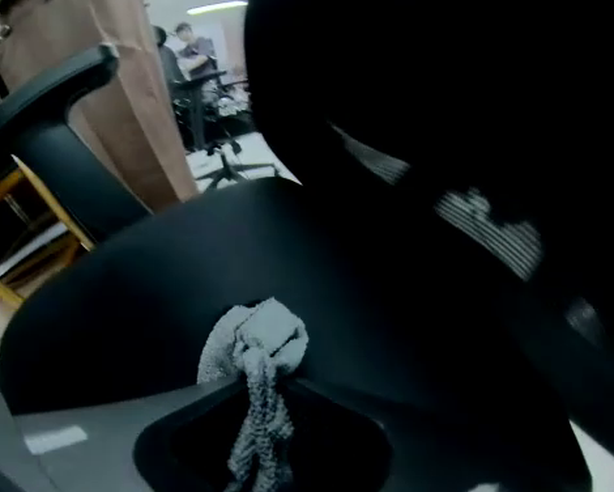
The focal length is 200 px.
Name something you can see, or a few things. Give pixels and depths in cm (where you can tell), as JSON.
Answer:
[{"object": "chair seat", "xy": [111, 295]}, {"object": "cloth", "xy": [259, 334], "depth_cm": 9.6}]

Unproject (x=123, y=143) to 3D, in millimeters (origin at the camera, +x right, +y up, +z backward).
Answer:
(-391, 251, -308)

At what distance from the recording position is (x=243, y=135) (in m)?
0.877

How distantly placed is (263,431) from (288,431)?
0.49 inches

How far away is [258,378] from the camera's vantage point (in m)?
0.082

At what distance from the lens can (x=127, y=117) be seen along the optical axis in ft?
0.906

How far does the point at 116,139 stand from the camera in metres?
0.297

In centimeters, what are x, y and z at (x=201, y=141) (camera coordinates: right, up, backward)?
(-46.6, 50.4, -80.2)

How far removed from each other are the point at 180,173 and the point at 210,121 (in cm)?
48.0

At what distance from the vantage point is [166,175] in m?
0.396

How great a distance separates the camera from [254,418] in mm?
71

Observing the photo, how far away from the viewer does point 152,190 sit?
407mm

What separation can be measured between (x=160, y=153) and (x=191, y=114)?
51.9 centimetres

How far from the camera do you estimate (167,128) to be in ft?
1.432
